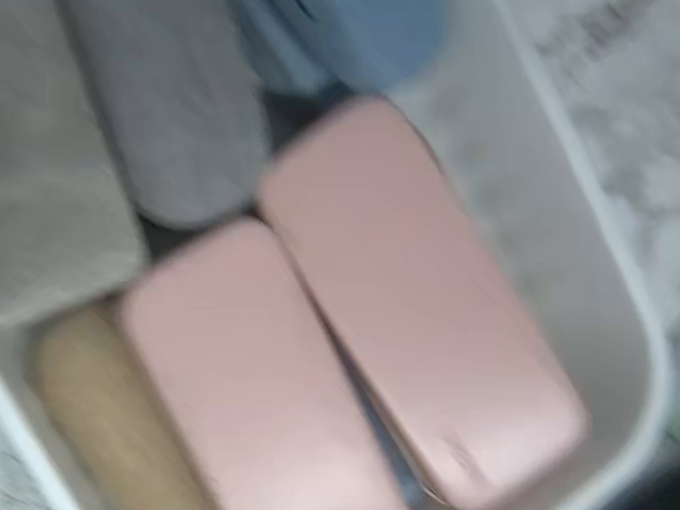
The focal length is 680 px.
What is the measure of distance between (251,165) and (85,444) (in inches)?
5.00

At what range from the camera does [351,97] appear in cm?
30.2

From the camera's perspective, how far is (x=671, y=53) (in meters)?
0.43

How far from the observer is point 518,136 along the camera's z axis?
33.7 centimetres

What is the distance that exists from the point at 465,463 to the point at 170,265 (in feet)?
0.47

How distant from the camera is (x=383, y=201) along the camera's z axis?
29.6 cm

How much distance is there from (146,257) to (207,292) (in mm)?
27

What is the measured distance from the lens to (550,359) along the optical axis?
31.9 cm

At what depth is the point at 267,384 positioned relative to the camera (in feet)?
0.89

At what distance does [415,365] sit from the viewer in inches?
11.80

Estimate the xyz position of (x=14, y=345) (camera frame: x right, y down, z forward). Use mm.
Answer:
(-131, 34, 255)

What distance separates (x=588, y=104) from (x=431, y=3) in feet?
0.45

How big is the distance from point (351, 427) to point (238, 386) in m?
0.05

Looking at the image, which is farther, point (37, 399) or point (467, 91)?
point (467, 91)

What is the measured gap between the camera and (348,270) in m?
0.29

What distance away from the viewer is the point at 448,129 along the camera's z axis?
0.36 m

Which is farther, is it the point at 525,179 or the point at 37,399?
the point at 525,179

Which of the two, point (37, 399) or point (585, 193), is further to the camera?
point (585, 193)

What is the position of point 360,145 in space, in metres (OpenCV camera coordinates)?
(0.004, -0.039, 0.293)

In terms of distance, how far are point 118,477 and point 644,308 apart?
225 millimetres

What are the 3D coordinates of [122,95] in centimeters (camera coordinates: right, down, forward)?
(-7.8, -5.4, 24.3)
